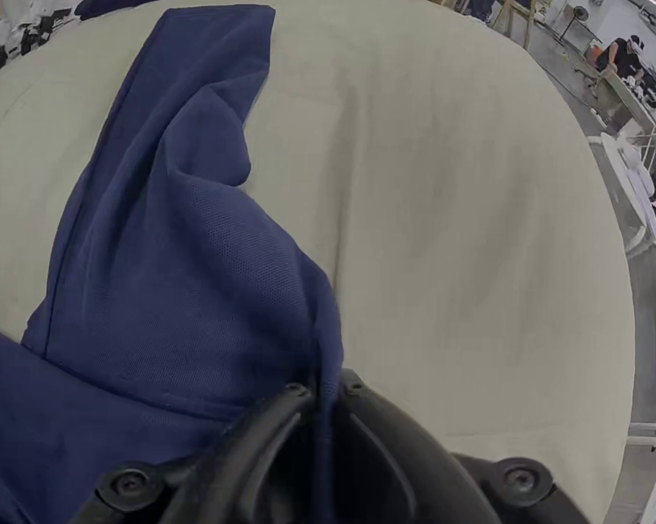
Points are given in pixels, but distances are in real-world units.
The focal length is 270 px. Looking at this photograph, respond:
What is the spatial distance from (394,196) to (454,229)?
43 millimetres

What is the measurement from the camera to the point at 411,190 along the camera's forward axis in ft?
0.536

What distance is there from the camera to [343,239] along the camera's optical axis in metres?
0.145

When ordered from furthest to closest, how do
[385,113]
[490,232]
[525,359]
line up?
[385,113] → [490,232] → [525,359]

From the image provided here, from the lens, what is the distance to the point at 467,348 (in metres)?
0.134

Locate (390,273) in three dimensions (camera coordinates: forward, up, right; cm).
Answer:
(14.2, -0.6, 3.3)

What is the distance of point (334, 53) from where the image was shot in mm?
213

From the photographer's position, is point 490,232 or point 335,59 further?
point 335,59

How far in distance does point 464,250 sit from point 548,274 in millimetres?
84

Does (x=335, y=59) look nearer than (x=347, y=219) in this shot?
No

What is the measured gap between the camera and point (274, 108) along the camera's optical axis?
17.2 centimetres

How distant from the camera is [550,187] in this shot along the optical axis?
19.7cm

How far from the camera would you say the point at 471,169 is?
18.1 cm

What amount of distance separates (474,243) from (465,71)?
0.818 ft

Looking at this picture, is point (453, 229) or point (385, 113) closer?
point (453, 229)

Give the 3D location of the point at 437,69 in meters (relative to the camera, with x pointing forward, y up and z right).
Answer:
(0.234, 0.212, 0.122)

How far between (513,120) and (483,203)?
15.7cm

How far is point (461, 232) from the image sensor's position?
0.158m

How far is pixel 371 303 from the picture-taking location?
13.6cm

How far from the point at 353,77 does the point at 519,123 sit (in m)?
0.193

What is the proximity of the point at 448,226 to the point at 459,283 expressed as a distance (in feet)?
0.121

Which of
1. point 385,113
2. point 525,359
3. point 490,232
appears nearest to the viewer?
point 525,359

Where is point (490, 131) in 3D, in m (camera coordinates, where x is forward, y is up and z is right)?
(0.206, 0.123, 0.153)
